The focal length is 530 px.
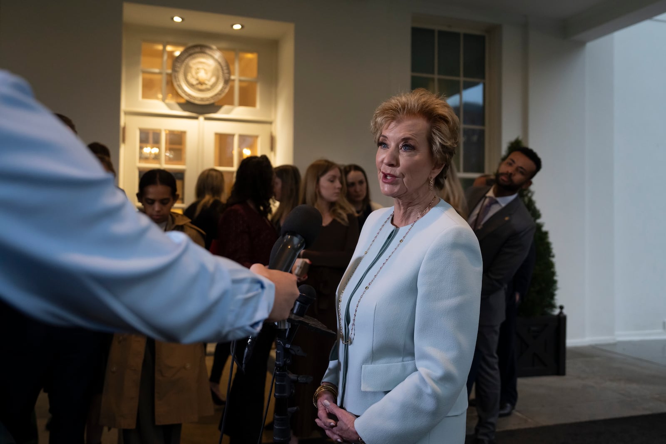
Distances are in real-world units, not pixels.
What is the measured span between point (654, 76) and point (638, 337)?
3.47 meters

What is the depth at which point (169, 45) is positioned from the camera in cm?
591

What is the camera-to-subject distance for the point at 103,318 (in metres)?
0.71

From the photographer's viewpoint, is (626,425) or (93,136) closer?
(626,425)

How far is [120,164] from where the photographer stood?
5.60 meters

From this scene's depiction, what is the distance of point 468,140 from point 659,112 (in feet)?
8.96

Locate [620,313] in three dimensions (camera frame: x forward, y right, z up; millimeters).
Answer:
(6934, 3746, -1197)

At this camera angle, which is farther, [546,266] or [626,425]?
[546,266]

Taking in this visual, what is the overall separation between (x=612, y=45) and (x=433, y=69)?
237 cm

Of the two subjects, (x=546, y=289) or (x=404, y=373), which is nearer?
(x=404, y=373)

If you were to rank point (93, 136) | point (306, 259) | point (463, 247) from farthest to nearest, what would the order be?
point (93, 136) → point (306, 259) → point (463, 247)

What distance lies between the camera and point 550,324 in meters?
5.00

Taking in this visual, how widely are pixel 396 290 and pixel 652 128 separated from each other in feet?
23.2

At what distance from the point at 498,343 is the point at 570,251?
285cm

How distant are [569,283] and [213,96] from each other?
473cm

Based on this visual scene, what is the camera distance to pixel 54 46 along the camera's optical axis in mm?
5000

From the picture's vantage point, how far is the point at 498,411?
337 cm

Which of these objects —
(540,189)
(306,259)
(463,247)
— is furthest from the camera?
(540,189)

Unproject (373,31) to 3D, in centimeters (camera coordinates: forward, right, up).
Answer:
(595, 45, 212)

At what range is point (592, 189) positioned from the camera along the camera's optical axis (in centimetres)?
659

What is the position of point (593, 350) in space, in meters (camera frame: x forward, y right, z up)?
(6.20, 3.03, -1.50)

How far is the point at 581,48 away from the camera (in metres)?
6.59

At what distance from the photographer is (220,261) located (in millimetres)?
864
